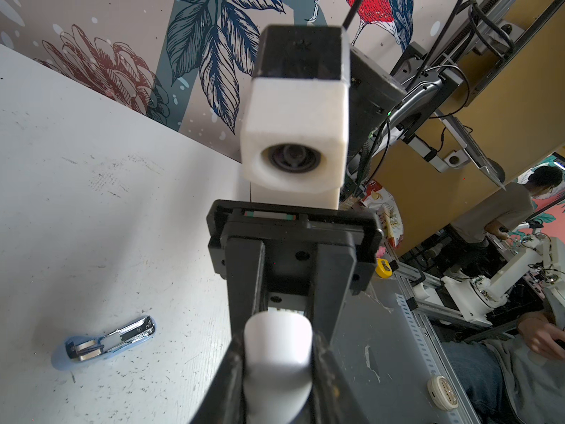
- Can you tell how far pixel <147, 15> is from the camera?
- Approx. 474 mm
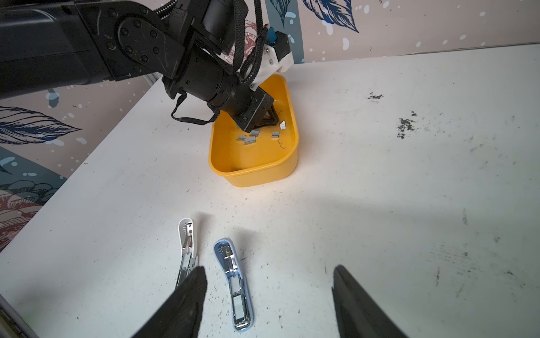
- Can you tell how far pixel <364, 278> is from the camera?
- Approx. 240 mm
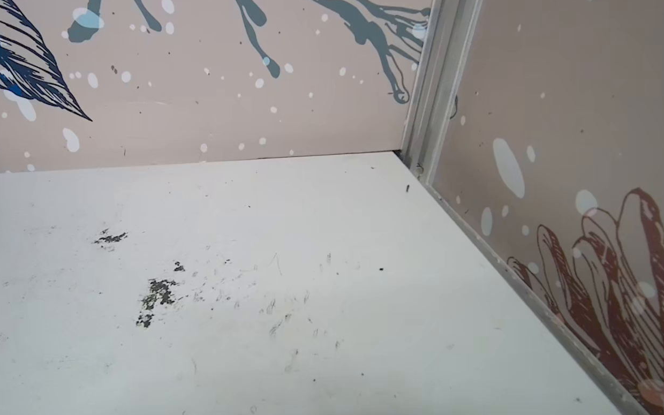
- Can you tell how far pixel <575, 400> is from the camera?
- Approx. 239 mm
